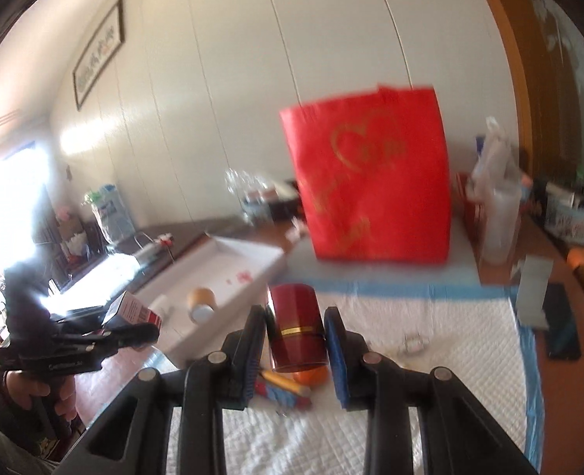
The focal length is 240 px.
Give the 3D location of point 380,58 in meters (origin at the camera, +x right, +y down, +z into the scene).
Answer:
(0.277, -0.576, 0.572)

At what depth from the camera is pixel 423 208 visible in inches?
12.91

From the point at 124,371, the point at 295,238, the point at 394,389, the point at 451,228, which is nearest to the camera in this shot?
the point at 394,389

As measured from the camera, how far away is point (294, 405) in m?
0.210

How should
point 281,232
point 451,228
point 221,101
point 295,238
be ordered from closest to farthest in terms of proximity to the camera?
1. point 451,228
2. point 295,238
3. point 281,232
4. point 221,101

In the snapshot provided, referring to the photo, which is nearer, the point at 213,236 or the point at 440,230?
the point at 440,230

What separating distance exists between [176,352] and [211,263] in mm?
306

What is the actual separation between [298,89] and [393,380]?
2.896 feet

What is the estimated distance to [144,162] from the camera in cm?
124.4

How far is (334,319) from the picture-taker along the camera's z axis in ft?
0.338

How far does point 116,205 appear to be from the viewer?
1468mm

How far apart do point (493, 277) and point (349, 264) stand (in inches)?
10.98

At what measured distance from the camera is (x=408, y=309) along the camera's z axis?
0.312m

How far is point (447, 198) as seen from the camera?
308mm

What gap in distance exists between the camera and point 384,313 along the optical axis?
321mm

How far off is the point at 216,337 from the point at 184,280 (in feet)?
0.794

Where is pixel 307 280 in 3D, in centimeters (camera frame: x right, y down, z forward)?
(2.9, 7.9, 44.0)

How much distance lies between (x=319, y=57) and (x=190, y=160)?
0.778 meters

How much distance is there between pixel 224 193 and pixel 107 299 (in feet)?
2.328

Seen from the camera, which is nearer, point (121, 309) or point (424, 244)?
point (121, 309)

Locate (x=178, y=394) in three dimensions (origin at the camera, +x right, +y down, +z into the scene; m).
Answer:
(-0.038, 0.052, 0.060)

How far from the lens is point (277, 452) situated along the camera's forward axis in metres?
0.175

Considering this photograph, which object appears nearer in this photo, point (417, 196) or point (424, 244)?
point (417, 196)
